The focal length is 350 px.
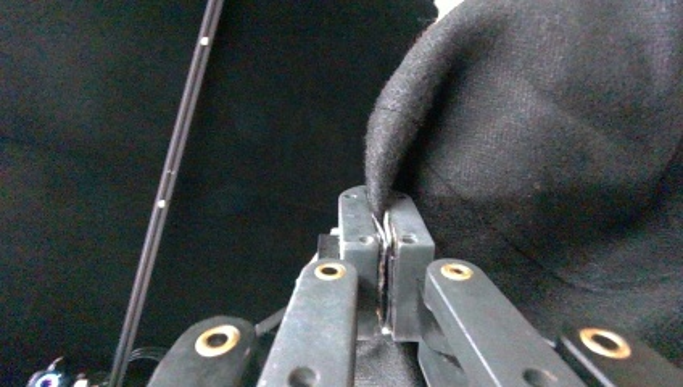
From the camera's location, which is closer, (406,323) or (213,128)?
(406,323)

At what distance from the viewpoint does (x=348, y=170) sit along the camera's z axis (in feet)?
4.46

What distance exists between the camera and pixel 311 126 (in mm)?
1271

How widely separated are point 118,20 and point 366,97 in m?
0.81

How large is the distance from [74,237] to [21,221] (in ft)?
0.44

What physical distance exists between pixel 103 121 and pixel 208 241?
0.49m

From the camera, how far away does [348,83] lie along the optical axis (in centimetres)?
128.5

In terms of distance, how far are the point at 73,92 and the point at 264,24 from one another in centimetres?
59.4

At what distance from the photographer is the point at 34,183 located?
39.21 inches

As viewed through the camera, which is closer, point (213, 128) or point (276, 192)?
point (213, 128)

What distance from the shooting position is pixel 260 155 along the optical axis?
1228mm

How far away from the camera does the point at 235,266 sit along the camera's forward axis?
1.28 m

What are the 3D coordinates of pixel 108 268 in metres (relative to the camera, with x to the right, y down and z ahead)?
(-0.743, 0.241, 1.112)

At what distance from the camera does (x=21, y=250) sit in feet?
3.35

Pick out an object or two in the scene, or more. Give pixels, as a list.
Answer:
- black cloth (548, 137)

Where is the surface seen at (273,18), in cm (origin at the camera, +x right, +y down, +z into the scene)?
(-22.3, -57.3, 114.5)

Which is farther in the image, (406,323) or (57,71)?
(57,71)

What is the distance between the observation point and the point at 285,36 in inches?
46.14
